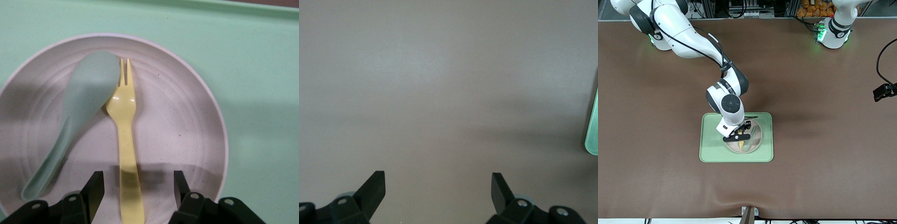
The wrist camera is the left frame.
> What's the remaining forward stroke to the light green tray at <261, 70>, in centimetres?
1.3 cm
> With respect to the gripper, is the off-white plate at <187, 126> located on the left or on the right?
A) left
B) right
B
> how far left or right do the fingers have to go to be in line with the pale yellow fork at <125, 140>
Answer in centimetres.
1.1 cm to the left
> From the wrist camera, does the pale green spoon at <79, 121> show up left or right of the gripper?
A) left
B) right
A
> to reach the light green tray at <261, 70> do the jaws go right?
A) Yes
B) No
A
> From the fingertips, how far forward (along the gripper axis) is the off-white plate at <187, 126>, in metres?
0.009 m
